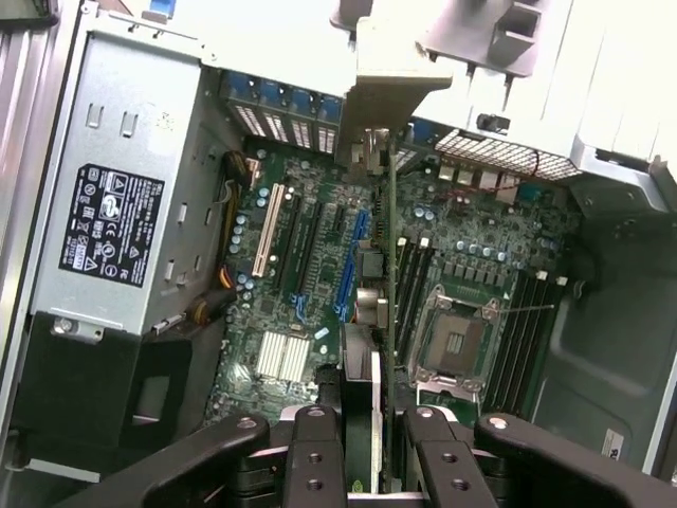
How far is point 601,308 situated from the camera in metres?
0.350

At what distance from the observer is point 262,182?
0.387 meters

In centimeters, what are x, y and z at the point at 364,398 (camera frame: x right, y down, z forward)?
(0.8, 4.1, 12.2)

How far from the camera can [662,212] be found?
268 millimetres

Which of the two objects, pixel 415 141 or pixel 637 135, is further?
pixel 637 135

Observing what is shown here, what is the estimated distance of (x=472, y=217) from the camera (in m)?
0.396

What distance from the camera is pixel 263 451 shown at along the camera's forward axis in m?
0.098

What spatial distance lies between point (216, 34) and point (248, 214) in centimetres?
17.4

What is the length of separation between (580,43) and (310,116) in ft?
1.042

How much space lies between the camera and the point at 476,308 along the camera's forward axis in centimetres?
39.9

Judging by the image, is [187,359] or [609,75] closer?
[187,359]

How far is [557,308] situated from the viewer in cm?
40.2

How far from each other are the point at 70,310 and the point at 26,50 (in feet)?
0.974

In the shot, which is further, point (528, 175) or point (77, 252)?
point (528, 175)

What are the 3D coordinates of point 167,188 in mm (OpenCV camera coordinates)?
(-99, -41, 243)

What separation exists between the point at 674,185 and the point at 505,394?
235 millimetres

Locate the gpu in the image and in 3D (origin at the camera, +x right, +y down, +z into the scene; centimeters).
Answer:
(390,266), at (1.6, 0.2, 12.7)

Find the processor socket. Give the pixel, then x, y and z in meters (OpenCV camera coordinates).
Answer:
(456, 344), at (0.114, 0.082, 0.400)

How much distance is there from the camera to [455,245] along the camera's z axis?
39.5 centimetres
